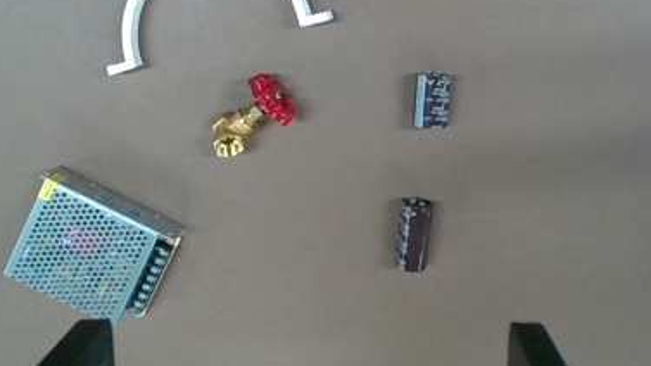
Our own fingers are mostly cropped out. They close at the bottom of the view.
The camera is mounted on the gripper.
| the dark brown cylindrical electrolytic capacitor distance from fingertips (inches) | 17 |
